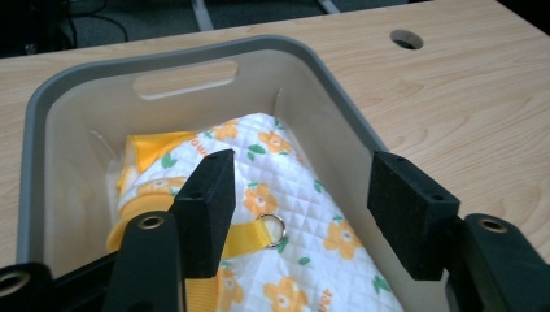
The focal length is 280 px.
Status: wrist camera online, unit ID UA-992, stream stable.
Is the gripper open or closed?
Open
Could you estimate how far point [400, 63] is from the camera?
about 0.374 m
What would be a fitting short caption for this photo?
Floral quilted fabric in a bin
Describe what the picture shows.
Two black gripper fingers reach over a plastic bin on a wood-grain table, with a white quilted fabric item with orange flowers and yellow trim lying inside.
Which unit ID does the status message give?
The unit ID is UA-992.
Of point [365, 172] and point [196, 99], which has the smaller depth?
point [365, 172]
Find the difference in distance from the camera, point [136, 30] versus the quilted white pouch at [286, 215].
about 1.123 m
